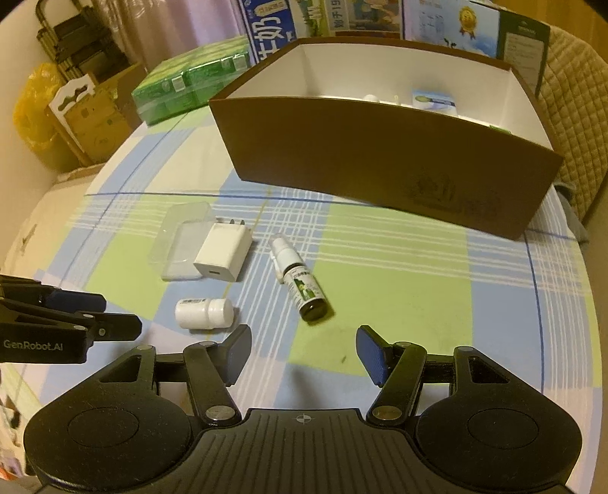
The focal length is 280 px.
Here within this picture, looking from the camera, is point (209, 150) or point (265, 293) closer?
point (265, 293)

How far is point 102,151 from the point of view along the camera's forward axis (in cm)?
103.4

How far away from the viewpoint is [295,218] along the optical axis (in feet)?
0.982

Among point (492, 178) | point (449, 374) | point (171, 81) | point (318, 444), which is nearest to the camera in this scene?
point (318, 444)

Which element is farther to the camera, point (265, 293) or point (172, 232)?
point (172, 232)

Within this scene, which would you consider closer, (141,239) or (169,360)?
(169,360)

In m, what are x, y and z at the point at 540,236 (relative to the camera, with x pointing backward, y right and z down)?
(-0.233, 0.263, -0.029)

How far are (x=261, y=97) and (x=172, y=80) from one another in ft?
1.234

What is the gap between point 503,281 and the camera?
21.8 centimetres

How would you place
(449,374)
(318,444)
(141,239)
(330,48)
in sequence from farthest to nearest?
(330,48), (141,239), (449,374), (318,444)

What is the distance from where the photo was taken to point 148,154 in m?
0.445

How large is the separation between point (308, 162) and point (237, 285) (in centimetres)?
14.1

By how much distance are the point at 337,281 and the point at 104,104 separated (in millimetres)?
1243

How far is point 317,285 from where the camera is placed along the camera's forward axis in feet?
0.756

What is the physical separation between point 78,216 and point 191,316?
1.243 feet

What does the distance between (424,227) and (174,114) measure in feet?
1.794

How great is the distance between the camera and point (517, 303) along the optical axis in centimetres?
20.4

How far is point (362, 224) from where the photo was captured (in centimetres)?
28.1

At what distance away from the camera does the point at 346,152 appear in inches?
9.70

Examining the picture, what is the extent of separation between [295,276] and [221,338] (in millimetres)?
86

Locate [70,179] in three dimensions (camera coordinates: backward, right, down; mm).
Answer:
(-1101, -1256, -452)

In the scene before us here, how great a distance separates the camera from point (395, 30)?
32.8 cm

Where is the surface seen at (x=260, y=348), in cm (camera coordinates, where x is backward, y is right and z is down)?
(-22.7, -3.6, 7.0)
